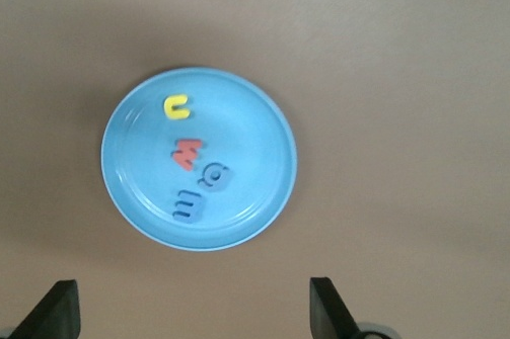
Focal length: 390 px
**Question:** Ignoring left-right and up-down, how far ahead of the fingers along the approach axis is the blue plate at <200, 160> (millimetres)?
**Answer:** 256 millimetres

